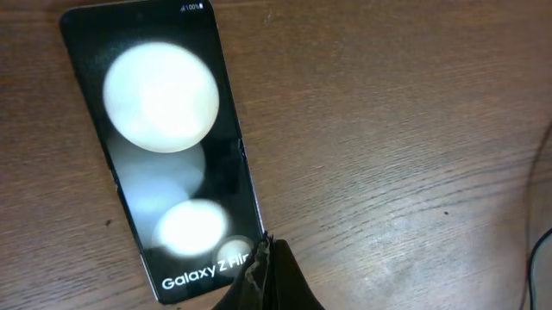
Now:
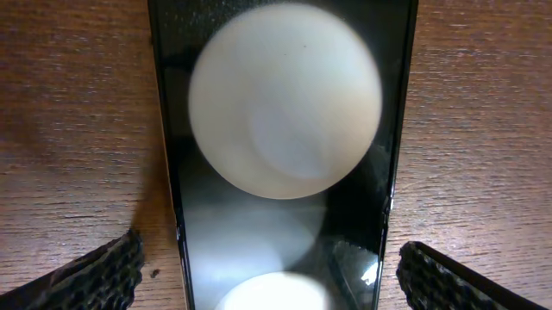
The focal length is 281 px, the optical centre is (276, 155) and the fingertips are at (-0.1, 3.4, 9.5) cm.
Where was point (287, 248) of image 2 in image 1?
[188, 182]
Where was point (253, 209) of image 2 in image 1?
[160, 162]
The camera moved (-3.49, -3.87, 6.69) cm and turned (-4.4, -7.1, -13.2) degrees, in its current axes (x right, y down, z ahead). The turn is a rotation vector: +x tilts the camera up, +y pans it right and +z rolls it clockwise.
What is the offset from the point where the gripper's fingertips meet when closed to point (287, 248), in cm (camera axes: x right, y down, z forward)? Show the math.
Match in image 1: (188, 182)
Lens distortion: small
With the camera's turn undone = (188, 182) rotated by (4.4, 7.1, 13.2) degrees = (224, 144)
Parallax in y = 144 − 248 = -104 px
Pixels from centre = 144 − 155 = -11 px
Depth = (focal length × move down − pixels from centre × move ahead) / parallax = (281 × (-3.87) − (-11) × 6.69) / (-104) = (-1087.47 − (-73.59)) / (-104) = -1013.88 / (-104) = 9.7 cm
Right of the camera = (x − centre x) × depth / focal length = (287 − 276) × 9.7 / 281 = 0.4 cm
Down from the camera = (y − centre y) × depth / focal length = (248 − 155) × 9.7 / 281 = 3.2 cm
From the fingertips = (right, down, depth) − fingertips = (0.4, 3.2, 9.7) − (-0.1, 3.4, 9.5) = (0.5, -0.2, 0.2) cm
Would closing now pinch that exact spot? yes
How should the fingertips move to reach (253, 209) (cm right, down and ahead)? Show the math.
Match in image 1: (160, 162)
Lens distortion: small
With the camera's turn undone = (160, 162) rotated by (4.4, 7.1, 13.2) degrees = (202, 119)
Parallax in y = 119 − 209 = -90 px
Pixels from centre = 119 − 155 = -36 px
Depth = (focal length × move down − pixels from centre × move ahead) / parallax = (281 × (-3.87) − (-36) × 6.69) / (-90) = (-1087.47 − (-240.84)) / (-90) = -846.63 / (-90) = 9.4 cm
Right of the camera = (x − centre x) × depth / focal length = (253 − 276) × 9.4 / 281 = -0.8 cm
Down from the camera = (y − centre y) × depth / focal length = (209 − 155) × 9.4 / 281 = 1.8 cm
From the fingertips = (right, down, depth) − fingertips = (-0.8, 1.8, 9.4) − (-0.1, 3.4, 9.5) = (-0.7, -1.6, -0.1) cm
Would closing now pinch that exact spot? maybe
